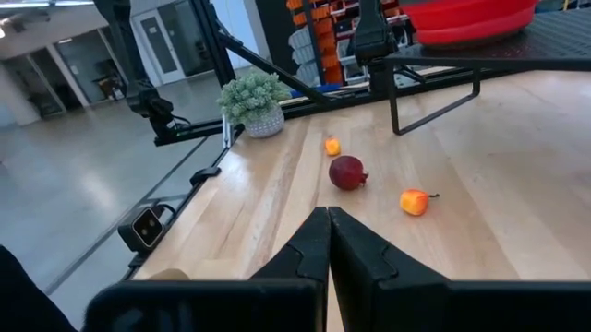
Would you say the spot at pixel 405,256 sits under 10 cm away from the camera?
1: No
2: Yes
Answer: 2
In this picture, how far from the camera is the spot at pixel 476,236?
1: 3.9 cm
2: 15.0 cm
3: 7.7 cm
4: 29.4 cm
Answer: 4
Estimate how far from the lens the spot at pixel 499,266 is.
1: 53.8 cm
2: 25.9 cm
3: 12.5 cm
4: 111.7 cm
Answer: 2
Could you work out the distance between the spot at pixel 429,75 and the spot at pixel 499,266?
1: 91.8 cm
2: 32.9 cm
3: 153.5 cm
4: 54.9 cm
Answer: 4
From the camera, how far is the spot at pixel 520,169?
1: 18.0 cm
2: 36.4 cm
3: 73.3 cm
Answer: 2
The spot at pixel 429,75 is how far from the camera?
1: 97.6 cm
2: 69.6 cm
Answer: 2
i need the depth for the spot at pixel 544,112
1: 26.4 cm
2: 81.1 cm
3: 142.2 cm
4: 46.3 cm
Answer: 4
